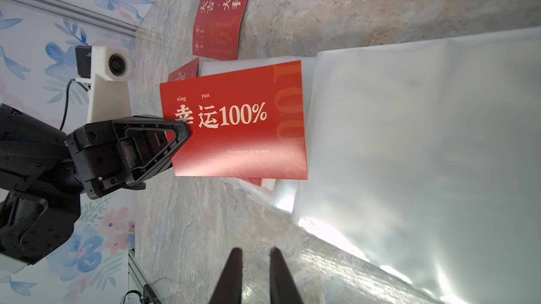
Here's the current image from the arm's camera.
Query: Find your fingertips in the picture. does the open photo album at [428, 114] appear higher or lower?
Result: Higher
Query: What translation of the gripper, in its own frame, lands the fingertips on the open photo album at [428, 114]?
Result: 4.1 inches to the right / 1.7 inches up / 2.5 inches forward
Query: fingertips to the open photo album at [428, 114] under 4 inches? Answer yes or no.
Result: No
